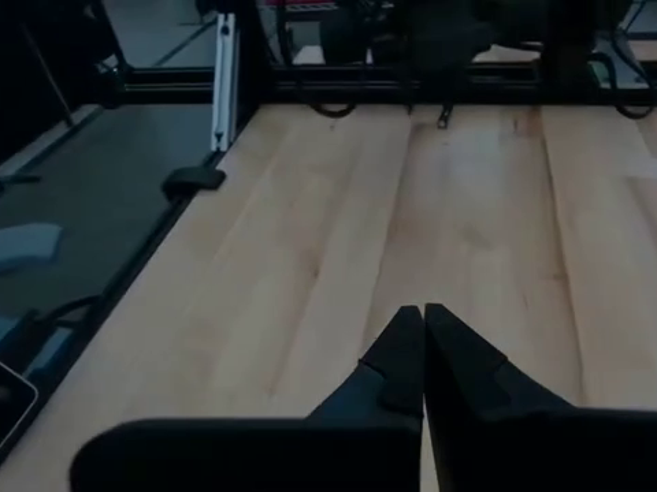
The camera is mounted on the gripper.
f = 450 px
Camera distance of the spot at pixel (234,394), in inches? 11.1in from the camera.
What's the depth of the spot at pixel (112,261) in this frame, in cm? I'd say 39.4cm.
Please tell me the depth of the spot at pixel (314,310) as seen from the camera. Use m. I'd estimate 0.319m.
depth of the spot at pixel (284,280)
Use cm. Approximately 34.5cm.
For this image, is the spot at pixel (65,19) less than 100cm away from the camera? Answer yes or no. Yes
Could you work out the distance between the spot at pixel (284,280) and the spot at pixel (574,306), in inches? About 8.2in.
